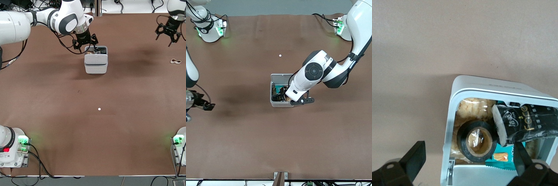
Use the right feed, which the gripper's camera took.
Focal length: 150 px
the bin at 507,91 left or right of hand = right
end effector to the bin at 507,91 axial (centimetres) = 1.0
